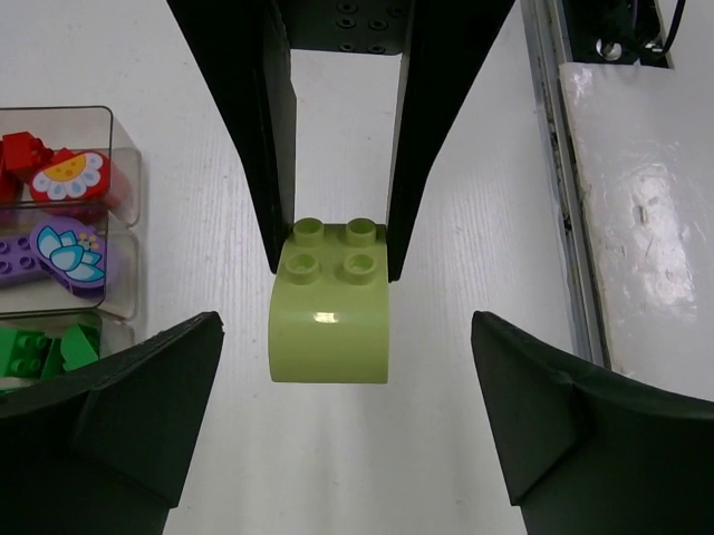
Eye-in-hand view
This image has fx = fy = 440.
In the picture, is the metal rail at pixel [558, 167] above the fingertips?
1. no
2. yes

2

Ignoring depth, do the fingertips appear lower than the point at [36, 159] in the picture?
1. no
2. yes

2

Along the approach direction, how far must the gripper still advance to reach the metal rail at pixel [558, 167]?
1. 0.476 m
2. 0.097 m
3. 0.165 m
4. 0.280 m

4

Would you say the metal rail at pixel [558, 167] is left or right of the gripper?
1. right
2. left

1

